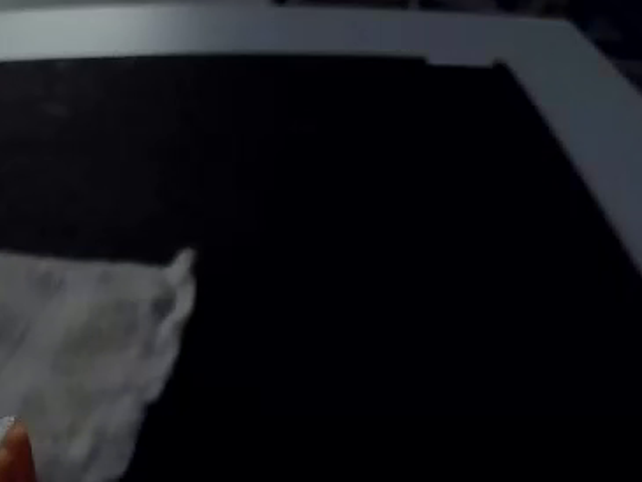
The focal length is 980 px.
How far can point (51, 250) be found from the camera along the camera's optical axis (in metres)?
0.550

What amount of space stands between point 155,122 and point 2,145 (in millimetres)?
123

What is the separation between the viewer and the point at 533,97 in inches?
33.43

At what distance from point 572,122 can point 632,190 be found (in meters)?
0.137

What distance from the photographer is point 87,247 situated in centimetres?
55.5

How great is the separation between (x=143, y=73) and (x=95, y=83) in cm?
4.7

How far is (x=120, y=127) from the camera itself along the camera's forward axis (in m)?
0.727

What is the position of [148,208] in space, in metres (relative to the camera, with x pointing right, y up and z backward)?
(-0.109, 0.021, -0.603)

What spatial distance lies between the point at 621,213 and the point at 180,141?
318 millimetres

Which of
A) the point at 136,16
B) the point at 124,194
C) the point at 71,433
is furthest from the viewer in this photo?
the point at 136,16

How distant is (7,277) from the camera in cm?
50.7

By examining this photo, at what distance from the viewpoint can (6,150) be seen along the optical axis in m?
0.681

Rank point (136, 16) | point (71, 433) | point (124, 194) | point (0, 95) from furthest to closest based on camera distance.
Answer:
point (136, 16) > point (0, 95) > point (124, 194) > point (71, 433)

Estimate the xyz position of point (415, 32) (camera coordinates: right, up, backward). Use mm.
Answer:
(100, 226, -1023)

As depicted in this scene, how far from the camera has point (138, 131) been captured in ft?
2.364

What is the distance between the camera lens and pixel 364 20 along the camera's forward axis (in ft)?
3.490

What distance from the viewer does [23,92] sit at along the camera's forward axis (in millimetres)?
799

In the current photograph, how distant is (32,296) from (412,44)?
0.592 m

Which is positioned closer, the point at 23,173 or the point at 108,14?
the point at 23,173

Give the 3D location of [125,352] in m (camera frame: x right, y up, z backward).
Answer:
(-0.094, -0.053, -0.454)

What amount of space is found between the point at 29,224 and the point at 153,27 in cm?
47.1

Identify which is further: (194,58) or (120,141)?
(194,58)

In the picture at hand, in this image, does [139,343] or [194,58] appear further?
[194,58]
